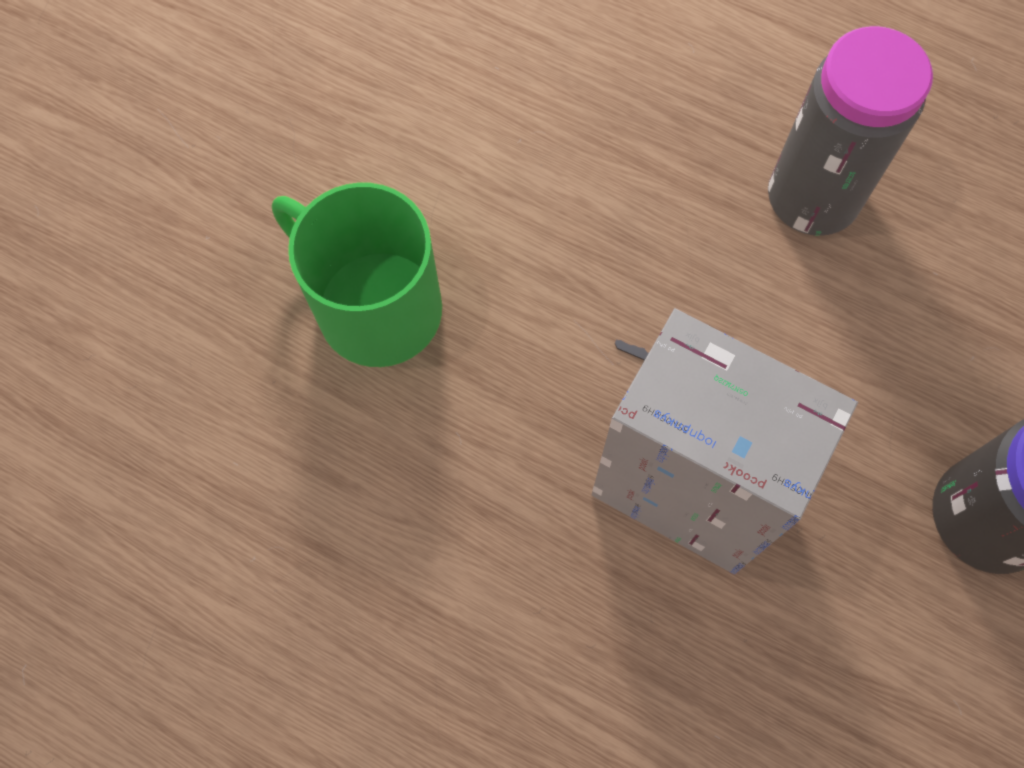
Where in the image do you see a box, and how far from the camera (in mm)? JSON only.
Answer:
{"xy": [718, 443], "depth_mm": 513}

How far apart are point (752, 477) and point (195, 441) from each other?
370mm

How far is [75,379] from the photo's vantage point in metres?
0.705

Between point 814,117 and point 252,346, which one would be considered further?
point 252,346

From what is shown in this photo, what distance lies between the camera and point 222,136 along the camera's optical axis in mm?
765

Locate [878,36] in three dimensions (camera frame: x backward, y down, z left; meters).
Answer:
(-0.610, -0.200, -0.211)

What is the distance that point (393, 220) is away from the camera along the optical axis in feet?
2.220

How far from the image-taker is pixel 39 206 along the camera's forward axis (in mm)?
748

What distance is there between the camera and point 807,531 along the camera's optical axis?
0.667 meters

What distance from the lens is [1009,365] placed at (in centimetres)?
70.2

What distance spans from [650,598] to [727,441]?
6.95 inches

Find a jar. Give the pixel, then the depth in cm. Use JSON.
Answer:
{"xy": [849, 129], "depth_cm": 61.2}

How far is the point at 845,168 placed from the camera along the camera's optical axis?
2.117 ft

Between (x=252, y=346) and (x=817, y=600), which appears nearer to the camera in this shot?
(x=817, y=600)

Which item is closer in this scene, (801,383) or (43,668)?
(801,383)

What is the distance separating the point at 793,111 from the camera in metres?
0.767

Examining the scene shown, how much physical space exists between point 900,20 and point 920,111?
216 millimetres

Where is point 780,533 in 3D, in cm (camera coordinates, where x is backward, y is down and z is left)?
(-53.6, 7.6, -13.6)

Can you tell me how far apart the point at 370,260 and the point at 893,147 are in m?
0.342
